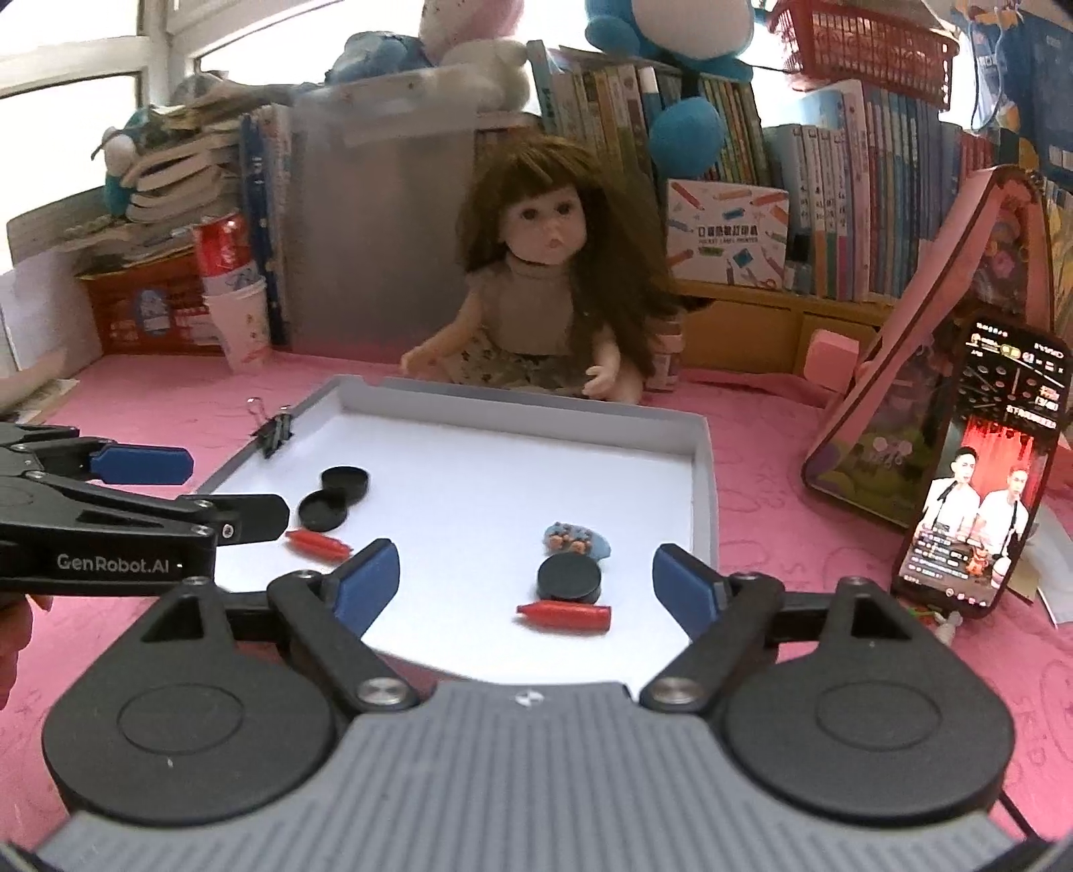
Operator: In a mirror-image copy of this picture, where would the black binder clip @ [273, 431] be relative to the black disc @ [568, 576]: left or right?
Robot: right
Operator: Discarding the one that sits higher in the picture, which of the black disc or the black binder clip is kept?
Robot: the black disc
Operator: Which direction, right or left, is a sideways-moving arm going if it passes over the black binder clip before the black disc?
Robot: right
Operator: A horizontal line sweeps down the photo from the top edge. Which of the doll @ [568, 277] or the black disc does it touch first?
Robot: the doll
Operator: If pixel rows were numbered from the bottom of the photo upward, which of the doll or the black binder clip would sit on a higher-numbered row?
Robot: the doll
